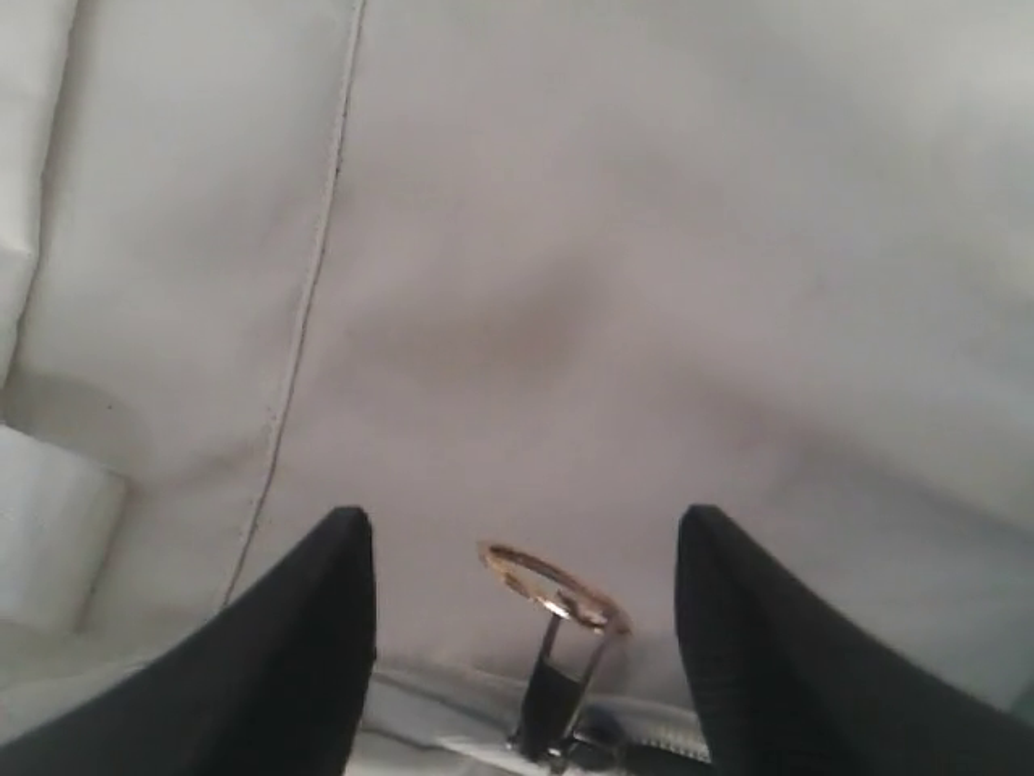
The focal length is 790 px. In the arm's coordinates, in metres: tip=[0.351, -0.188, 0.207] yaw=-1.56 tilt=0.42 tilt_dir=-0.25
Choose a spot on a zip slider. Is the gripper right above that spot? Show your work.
Zip slider: pixel (554, 736)
Spot straight below the gripper: (484, 494)
Offset right in the picture ≈ 0.017 m
Offset up in the picture ≈ -0.056 m
Picture right, in the arm's axes = (cos(yaw), sin(yaw)) = (cos(-1.56), sin(-1.56)) = (0.011, -1.000)
Picture up, in the arm's axes = (-sin(yaw), cos(yaw)) = (1.000, 0.011)
Move = offset right × picture right + offset up × picture up = 0.017 × (0.011, -1.000) + (-0.056) × (1.000, 0.011) = (-0.056, -0.018) m
Goal = tip + move = (0.351, -0.188) + (-0.056, -0.018) = (0.295, -0.206) m
Distance to move = √((-0.056)² + (-0.018)²) = 0.059 m
Lined up (within 0.02 m)? 0.059 ≥ 0.02, so no
